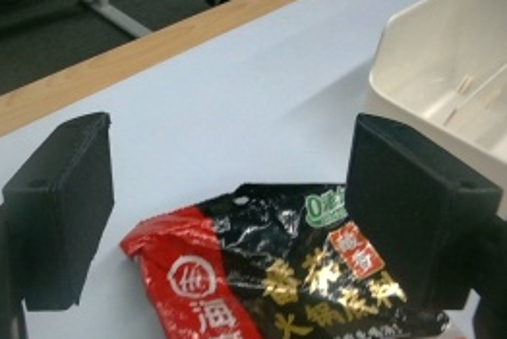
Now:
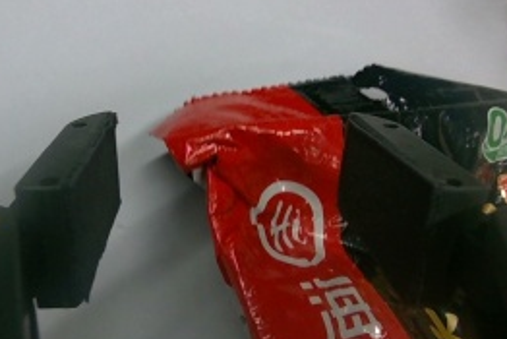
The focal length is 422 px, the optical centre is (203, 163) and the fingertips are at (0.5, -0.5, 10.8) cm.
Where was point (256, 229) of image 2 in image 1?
[169, 282]
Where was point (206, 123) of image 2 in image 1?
[141, 233]
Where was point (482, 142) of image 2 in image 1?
[306, 216]
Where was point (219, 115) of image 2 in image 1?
[150, 228]
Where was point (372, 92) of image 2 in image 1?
[241, 199]
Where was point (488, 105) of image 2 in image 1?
[306, 195]
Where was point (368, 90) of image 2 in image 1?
[239, 198]
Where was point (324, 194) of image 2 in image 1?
[208, 260]
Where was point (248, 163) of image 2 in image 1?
[159, 252]
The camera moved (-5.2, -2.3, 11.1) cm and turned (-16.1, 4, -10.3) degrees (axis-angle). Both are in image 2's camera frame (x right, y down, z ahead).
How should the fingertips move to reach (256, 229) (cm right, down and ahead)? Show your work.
Same point in image 1: (169, 282)
Lens distortion: small
Corrected for the turn = (169, 282) rotated by (16.1, -4, 10.3) degrees = (131, 151)
Parallax in x = 131 - 256 = -125 px
Pixels from centre = 131 - 203 = -72 px
Depth = (focal length * move right - pixels from centre * move ahead) / parallax = (422 * (-5.2) - (-72) * 11.1) / (-125) = (-2194.4 - (-799.2)) / (-125) = -1395.2 / (-125) = 11.2 cm
Right of the camera = (x - centre x) * depth / focal length = (256 - 203) * 11.2 / 422 = 1.4 cm
Down from the camera = (y - centre y) * depth / focal length = (229 - 163) * 11.2 / 422 = 1.8 cm
From the fingertips = (right, down, depth) - fingertips = (1.4, 1.8, 11.2) - (0.5, -0.5, 10.8) = (0.9, 2.3, 0.4) cm
Would the fingertips close on that exact spot? no
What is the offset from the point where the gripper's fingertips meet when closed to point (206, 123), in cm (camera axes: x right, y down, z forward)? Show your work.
Same point in image 1: (141, 233)
Lens distortion: small
Corrected for the turn = (141, 233) rotated by (16.1, -4, 10.3) degrees = (110, 99)
Parallax in x = 110 - 206 = -96 px
Pixels from centre = 110 - 203 = -93 px
Depth = (focal length * move right - pixels from centre * move ahead) / parallax = (422 * (-5.2) - (-93) * 11.1) / (-96) = (-2194.4 - (-1032.3)) / (-96) = -1162.1 / (-96) = 12.1 cm
Right of the camera = (x - centre x) * depth / focal length = (206 - 203) * 12.1 / 422 = 0.1 cm
Down from the camera = (y - centre y) * depth / focal length = (123 - 163) * 12.1 / 422 = -1.1 cm
From the fingertips = (right, down, depth) - fingertips = (0.1, -1.1, 12.1) - (0.5, -0.5, 10.8) = (-0.4, -0.6, 1.3) cm
Would the fingertips close on that exact spot? maybe
